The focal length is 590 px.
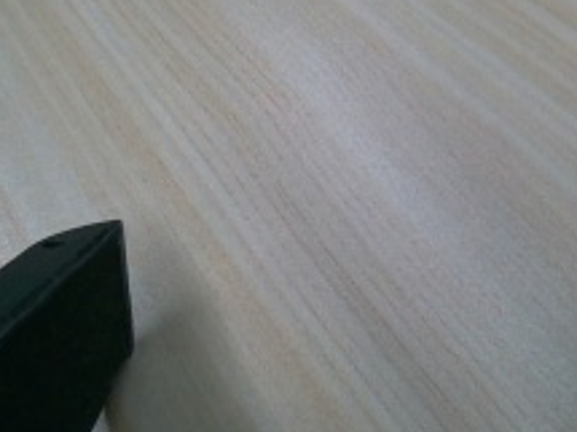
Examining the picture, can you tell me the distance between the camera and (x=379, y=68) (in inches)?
4.82

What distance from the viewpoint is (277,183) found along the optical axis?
11.2 centimetres

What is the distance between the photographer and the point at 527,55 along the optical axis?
12.1 cm

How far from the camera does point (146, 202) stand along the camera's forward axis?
113 millimetres

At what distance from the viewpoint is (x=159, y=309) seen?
0.104m

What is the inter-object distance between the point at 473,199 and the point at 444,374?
33mm

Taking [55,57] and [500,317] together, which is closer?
[500,317]

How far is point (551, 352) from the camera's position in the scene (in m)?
0.094

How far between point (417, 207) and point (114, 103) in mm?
66

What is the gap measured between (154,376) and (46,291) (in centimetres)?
4.1

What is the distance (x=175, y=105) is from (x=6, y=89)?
0.121ft

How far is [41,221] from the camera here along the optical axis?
4.47 inches

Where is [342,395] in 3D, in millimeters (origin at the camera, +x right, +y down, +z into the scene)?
(9, 29, 94)

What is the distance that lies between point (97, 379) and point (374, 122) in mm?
70

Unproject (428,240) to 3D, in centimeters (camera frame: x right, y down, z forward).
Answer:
(2.6, 0.4, 10.4)

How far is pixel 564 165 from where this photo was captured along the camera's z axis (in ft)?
0.356

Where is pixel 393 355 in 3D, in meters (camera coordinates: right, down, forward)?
(0.018, 0.023, 0.096)

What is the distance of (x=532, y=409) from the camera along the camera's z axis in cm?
9.0

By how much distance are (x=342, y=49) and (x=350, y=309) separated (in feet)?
0.191

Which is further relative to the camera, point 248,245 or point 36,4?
point 36,4
